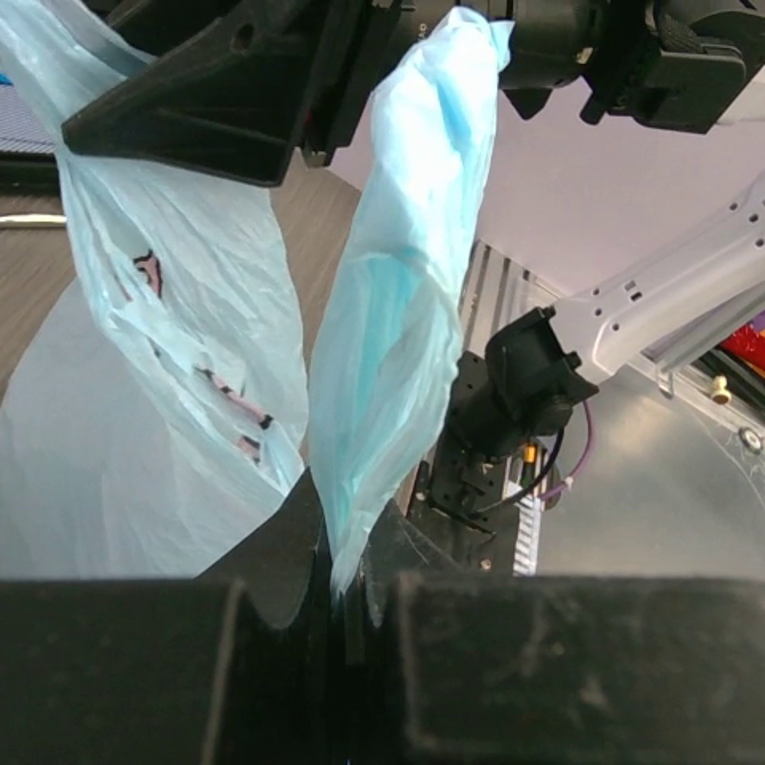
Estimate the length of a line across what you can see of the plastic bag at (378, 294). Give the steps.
Physical size ≈ 1.7 cm
Edge pixels: (334, 284), (457, 313)
Size in pixels = sqrt((457 - 334)^2 + (313 - 284)^2) = 126 px
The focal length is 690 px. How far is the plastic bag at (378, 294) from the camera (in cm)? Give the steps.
Depth = focal length * physical size / size in pixels = 690 * 1.7 / 126 = 9.3 cm
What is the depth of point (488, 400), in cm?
60.8
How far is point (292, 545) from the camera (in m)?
0.093
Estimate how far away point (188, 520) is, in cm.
23.3
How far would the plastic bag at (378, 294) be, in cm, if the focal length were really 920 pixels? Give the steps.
Depth = focal length * physical size / size in pixels = 920 * 1.7 / 126 = 12.4 cm
